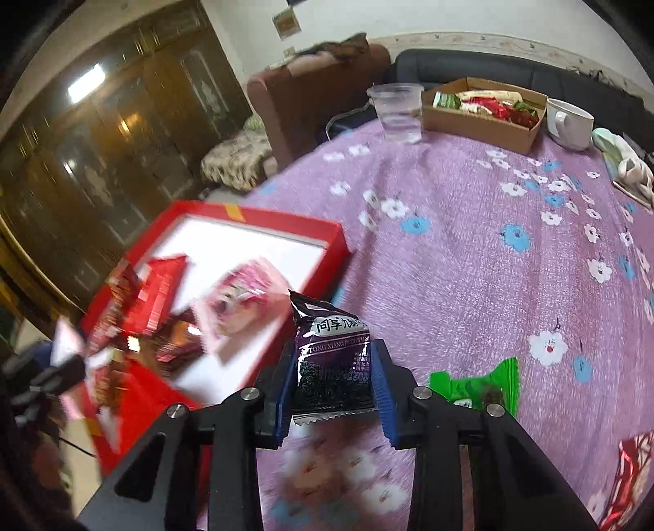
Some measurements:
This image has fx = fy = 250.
The z-distance from the camera to pixel (267, 436) is 6.2cm.
The camera sees pixel (458, 235) at a depth of 17.3cm.
Pixel (441, 189) has a depth from the camera of 20.8cm.
From the look of it, pixel (514, 293) is 13.1cm from the camera.
Pixel (458, 235) and pixel (441, 189) are 6.2cm apart.
Pixel (261, 214) appears at a camera distance of 21.0cm.
